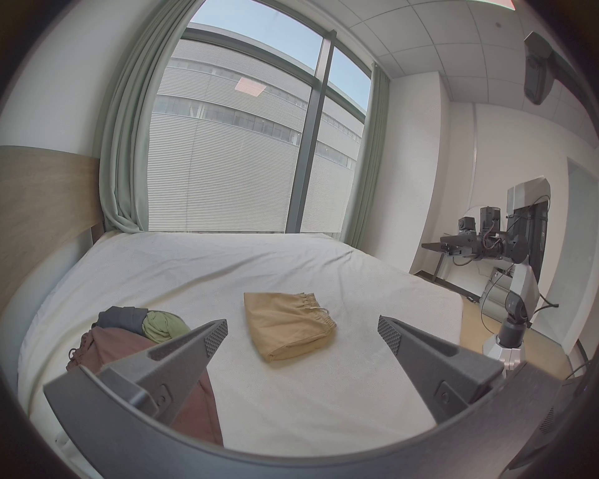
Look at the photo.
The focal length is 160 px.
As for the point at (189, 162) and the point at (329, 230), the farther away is the point at (329, 230).
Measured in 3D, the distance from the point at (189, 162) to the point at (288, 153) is 89.0 cm.
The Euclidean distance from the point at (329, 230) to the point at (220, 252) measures 139.7 cm.
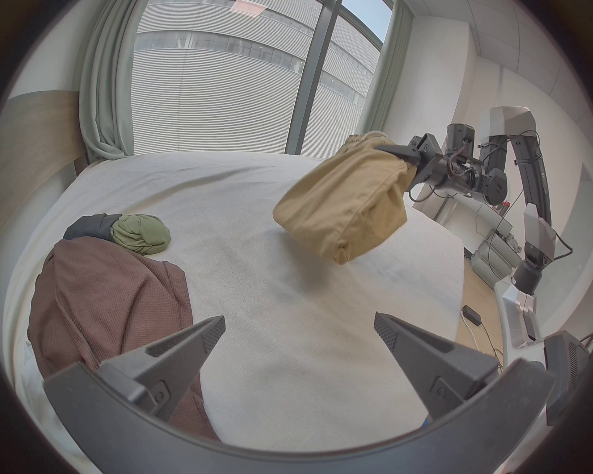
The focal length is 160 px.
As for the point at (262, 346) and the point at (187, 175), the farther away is the point at (187, 175).
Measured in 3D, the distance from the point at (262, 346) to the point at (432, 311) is 37.1 cm.
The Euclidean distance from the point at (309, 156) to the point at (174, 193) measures 141.1 cm.
